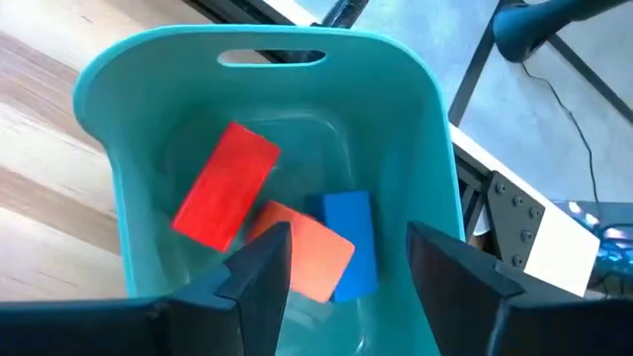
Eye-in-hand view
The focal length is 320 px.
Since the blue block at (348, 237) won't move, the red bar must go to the right in the image to meet it.
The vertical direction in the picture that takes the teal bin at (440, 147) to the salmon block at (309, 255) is down.
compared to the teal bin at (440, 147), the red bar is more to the left in this shot.
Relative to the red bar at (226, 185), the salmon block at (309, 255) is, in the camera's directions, 4.0 cm to the right, 3.6 cm down and 0.6 cm forward.
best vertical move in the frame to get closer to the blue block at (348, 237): down
